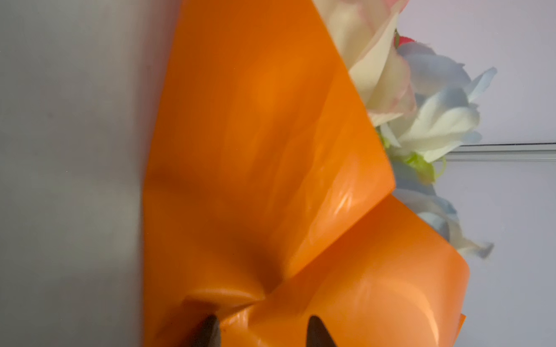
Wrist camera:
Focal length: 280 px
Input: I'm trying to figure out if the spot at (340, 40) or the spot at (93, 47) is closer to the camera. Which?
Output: spot at (93, 47)
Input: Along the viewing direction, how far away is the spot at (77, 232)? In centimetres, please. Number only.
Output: 6.0
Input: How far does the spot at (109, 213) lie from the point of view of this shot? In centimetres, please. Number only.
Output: 6.6
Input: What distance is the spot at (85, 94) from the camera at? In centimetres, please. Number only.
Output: 5.9
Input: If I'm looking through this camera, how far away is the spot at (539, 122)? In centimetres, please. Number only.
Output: 51.1
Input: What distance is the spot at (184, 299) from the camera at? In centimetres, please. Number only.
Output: 7.8
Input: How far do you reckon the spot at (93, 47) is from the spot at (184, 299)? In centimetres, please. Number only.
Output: 6.3
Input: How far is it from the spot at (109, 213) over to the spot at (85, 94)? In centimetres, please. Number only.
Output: 2.6
